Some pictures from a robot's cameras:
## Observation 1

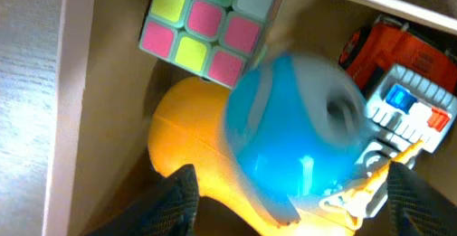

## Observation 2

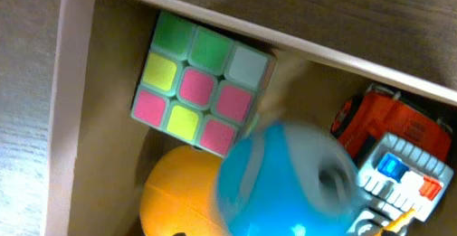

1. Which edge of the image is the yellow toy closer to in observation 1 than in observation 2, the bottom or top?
top
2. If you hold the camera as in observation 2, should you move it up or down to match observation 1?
down
